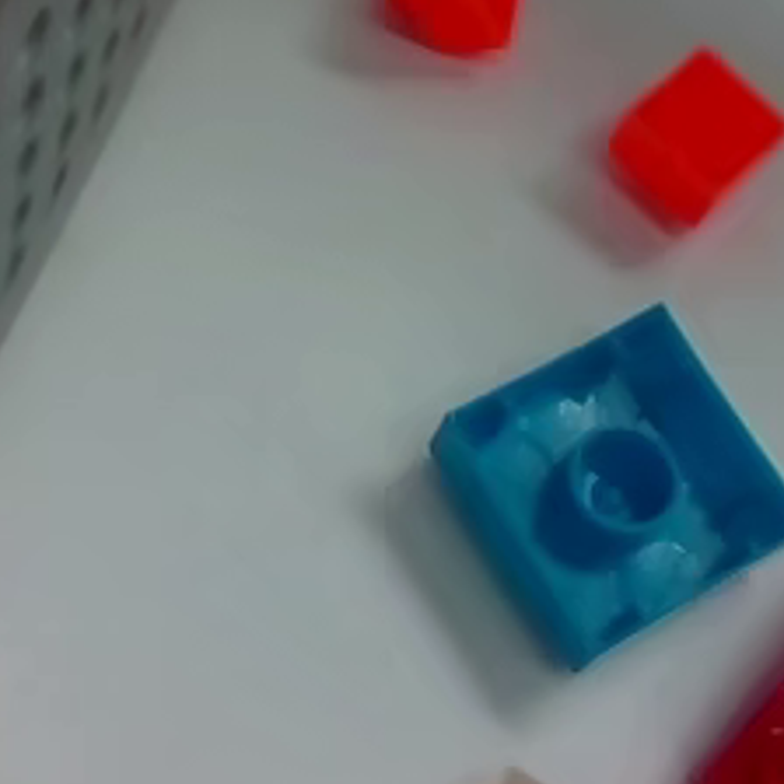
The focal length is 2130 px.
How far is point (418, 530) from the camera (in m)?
0.246
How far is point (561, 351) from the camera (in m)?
0.259
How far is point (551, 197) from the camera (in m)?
0.269
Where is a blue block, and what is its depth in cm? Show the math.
Location: (614, 491)
Edges: (487, 558), (733, 410)
Size in pixels = √((733 - 487)² + (558 - 410)²) = 287 px
True size ≈ 3.4 cm
Distance from the camera = focal length · true size / size in pixels = 2130 · 3.4 / 287 = 25.2 cm
